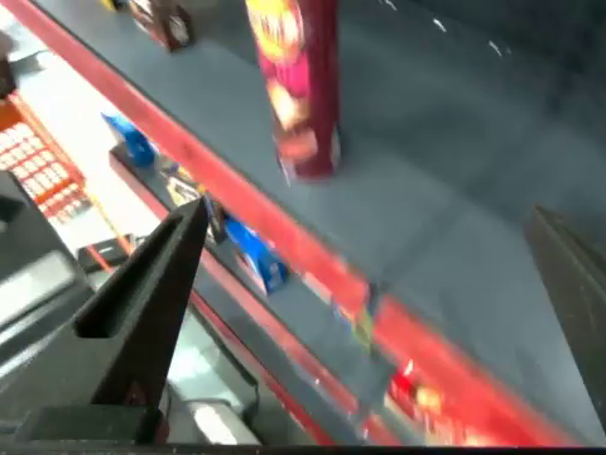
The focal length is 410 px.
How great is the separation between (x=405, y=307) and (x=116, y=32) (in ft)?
1.819

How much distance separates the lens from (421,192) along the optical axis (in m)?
0.391

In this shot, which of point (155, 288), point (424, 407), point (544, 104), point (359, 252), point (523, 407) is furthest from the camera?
point (424, 407)

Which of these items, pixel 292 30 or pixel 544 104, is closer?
pixel 292 30

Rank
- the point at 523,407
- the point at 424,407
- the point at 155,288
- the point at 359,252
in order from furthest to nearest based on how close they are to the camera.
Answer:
the point at 424,407
the point at 359,252
the point at 523,407
the point at 155,288

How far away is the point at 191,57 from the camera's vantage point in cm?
55.1

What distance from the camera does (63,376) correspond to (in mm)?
71

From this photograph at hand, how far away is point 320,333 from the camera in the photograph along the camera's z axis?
749 millimetres

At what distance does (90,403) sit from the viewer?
0.220 ft

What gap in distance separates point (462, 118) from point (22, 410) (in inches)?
18.34

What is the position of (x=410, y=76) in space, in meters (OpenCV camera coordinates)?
(0.132, -0.185, 0.498)

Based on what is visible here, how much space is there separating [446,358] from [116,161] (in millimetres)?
969

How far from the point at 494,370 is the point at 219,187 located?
0.314m

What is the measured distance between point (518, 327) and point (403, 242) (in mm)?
114

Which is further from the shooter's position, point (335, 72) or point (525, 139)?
point (525, 139)

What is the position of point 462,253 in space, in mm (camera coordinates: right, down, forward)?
(138, 22, 348)

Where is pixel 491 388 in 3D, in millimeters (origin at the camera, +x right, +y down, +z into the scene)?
(135, 116, 287)

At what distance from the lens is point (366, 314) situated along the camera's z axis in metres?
0.354

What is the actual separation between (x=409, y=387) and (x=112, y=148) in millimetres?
898

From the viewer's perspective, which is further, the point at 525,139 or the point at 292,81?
the point at 525,139

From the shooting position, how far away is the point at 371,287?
1.123 ft

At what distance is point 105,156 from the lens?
1.133 meters

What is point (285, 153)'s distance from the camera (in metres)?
0.383
